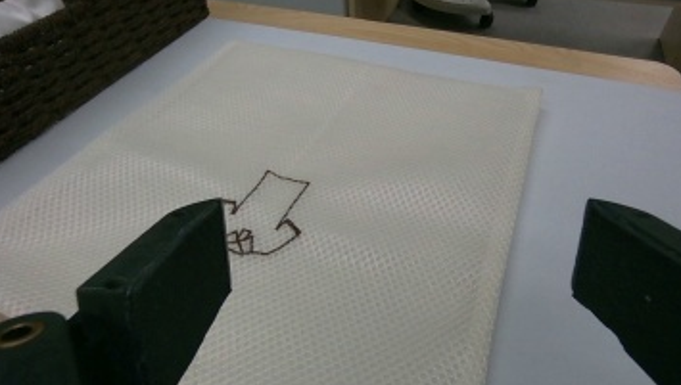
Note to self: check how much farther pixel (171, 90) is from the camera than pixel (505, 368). 7.1 in.
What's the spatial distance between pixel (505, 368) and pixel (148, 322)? 6.5 in.
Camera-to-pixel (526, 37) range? 61.9 in.
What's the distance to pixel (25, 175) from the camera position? 11.8 in.
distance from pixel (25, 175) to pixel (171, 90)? 4.8 in.
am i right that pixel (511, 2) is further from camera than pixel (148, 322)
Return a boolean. True
